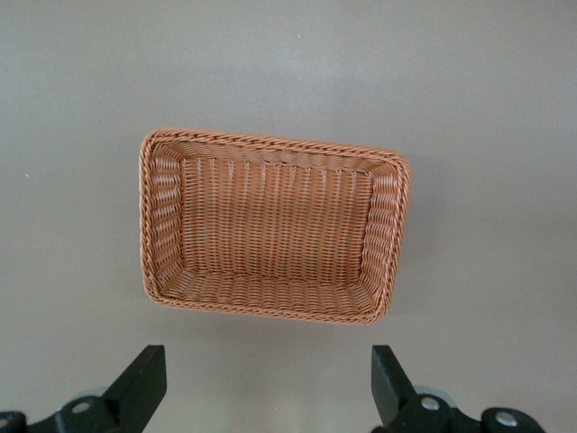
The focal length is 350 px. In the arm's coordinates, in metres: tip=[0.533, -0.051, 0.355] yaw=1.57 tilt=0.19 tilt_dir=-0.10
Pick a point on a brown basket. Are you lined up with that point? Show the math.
Brown basket: at (261, 225)
Where the gripper would land: (288, 196)
Offset right in the picture ≈ -0.040 m
Offset up in the picture ≈ -0.043 m
Picture right, in the arm's axes = (cos(yaw), sin(yaw)) = (cos(1.57), sin(1.57)) = (0.001, 1.000)
Picture up, in the arm's axes = (-sin(yaw), cos(yaw)) = (-1.000, 0.001)
Move = offset right × picture right + offset up × picture up = -0.040 × (0.001, 1.000) + (-0.043) × (-1.000, 0.001) = (0.043, -0.040) m
Goal = tip + move = (0.533, -0.051) + (0.043, -0.040) = (0.576, -0.091) m
Length of the move = √(0.043² + (-0.040)²) = 0.059 m
Lined up (within 0.02 m)? 0.059 ≥ 0.02, so no
